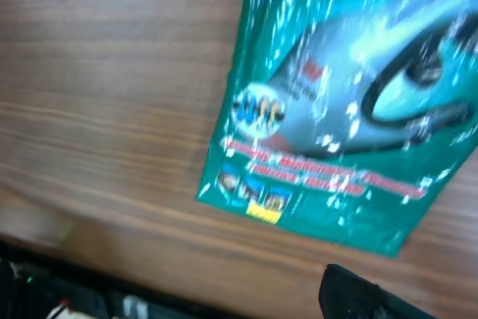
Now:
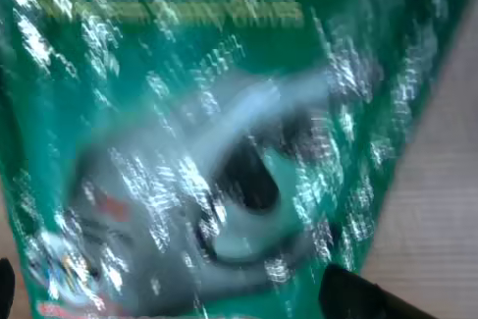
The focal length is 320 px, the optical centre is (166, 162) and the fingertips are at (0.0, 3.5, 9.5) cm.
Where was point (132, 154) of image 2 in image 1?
[340, 34]
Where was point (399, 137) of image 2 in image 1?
out of view
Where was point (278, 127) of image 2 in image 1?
[462, 22]
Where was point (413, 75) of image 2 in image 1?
out of view
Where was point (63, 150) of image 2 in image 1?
[295, 25]
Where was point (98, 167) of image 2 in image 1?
[314, 40]
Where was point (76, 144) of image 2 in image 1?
[306, 23]
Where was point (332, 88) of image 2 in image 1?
out of view
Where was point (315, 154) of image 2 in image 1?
[475, 48]
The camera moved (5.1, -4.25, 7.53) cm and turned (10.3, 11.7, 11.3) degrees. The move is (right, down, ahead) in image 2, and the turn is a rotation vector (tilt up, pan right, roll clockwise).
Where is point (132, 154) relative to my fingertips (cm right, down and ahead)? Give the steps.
Same point in image 1: (340, 34)
Lens distortion: small
Without the rotation = (340, 34) rotated by (-10.3, -11.7, -11.3) degrees = (237, 82)
Shift in x = 237 - 132 = 105 px
Pixels from centre = 237 - 166 = 71 px
Depth = (focal length * move right - pixels from centre * move ahead) / shift = (320 * 5.1 - 71 * 7.53) / 105 = (1632 - 534.63) / 105 = 1097.37 / 105 = 10.5 cm
Right of the camera = (x - centre x) * depth / focal length = (132 - 166) * 10.5 / 320 = -1.1 cm
Down from the camera = (y - centre y) * depth / focal length = (154 - 162) * 10.5 / 320 = -0.3 cm
From the fingertips = (right, down, depth) - fingertips = (-1.1, -0.3, 10.5) - (0.0, 3.5, 9.5) = (-1.1, -3.8, 1.0) cm
Between the fingers? no
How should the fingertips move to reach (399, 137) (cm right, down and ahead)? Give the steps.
Same point in image 1: out of view, so can't triangulate
Estimated depth: about 9.8 cm
Right of the camera = (x - centre x) * depth / focal length = (399 - 166) * 9.8 / 320 = 7.1 cm
Down from the camera = (y - centre y) * depth / focal length = (137 - 162) * 9.8 / 320 = -0.8 cm
From the fingertips = (right, down, depth) - fingertips = (7.1, -0.8, 9.8) - (0.0, 3.5, 9.5) = (7.1, -4.3, 0.3) cm
Between the fingers? no
